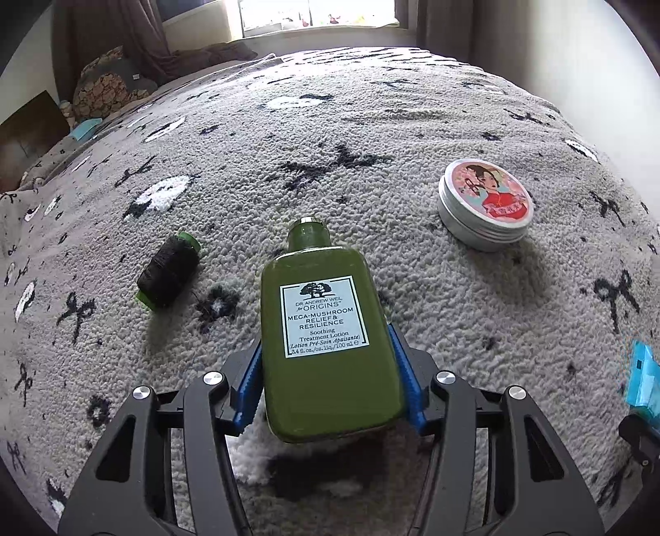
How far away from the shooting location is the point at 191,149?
0.261 metres

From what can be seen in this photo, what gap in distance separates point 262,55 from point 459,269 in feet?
4.832

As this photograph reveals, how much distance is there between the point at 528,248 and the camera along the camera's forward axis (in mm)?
138

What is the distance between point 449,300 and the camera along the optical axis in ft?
0.410

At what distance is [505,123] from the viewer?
0.843ft

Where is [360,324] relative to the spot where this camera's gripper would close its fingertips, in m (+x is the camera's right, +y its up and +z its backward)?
(0.011, 0.014, 0.041)

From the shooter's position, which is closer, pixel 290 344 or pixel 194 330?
pixel 290 344

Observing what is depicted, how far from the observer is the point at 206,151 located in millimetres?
250

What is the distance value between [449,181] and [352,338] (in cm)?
11.6

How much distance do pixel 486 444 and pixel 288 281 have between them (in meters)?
0.120

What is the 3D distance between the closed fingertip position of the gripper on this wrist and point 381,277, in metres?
0.040

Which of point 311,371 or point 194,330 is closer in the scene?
point 311,371

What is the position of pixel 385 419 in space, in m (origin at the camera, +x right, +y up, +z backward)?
(0.018, -0.050, -0.071)

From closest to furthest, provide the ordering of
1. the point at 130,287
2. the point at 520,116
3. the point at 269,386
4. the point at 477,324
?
the point at 269,386 → the point at 477,324 → the point at 130,287 → the point at 520,116

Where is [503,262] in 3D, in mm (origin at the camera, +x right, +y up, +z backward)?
(110, 2, -135)

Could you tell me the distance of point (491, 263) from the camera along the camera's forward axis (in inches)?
5.34

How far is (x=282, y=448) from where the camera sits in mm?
90

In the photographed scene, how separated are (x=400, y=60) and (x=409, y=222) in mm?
723

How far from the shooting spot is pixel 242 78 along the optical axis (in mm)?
480

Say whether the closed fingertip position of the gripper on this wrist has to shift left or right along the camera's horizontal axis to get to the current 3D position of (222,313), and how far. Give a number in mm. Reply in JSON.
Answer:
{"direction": "left", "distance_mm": 60}

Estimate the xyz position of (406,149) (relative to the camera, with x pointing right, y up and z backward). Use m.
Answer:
(0.069, 0.106, -0.208)

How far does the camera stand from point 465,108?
28.2 centimetres

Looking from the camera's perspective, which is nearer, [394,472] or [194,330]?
[394,472]

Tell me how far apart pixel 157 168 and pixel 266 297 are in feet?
0.933

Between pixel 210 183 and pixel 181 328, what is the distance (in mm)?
138

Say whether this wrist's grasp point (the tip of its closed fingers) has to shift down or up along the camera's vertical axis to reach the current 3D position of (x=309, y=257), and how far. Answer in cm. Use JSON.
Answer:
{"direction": "up", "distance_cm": 3.8}

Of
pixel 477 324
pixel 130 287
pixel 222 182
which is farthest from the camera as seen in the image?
pixel 222 182
